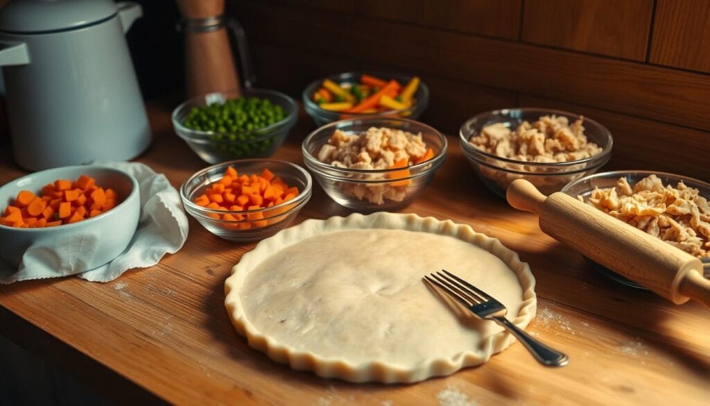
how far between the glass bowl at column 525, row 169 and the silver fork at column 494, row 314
About 23.5 centimetres.

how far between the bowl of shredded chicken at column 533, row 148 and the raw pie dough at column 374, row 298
About 28.0 centimetres.

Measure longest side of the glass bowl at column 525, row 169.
It comes to about 16.4 centimetres.

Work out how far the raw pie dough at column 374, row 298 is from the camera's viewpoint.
Depth: 102.5 centimetres.

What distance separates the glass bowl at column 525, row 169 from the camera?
Close to 115.8 centimetres.

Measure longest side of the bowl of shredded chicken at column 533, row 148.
16.7 centimetres end to end.

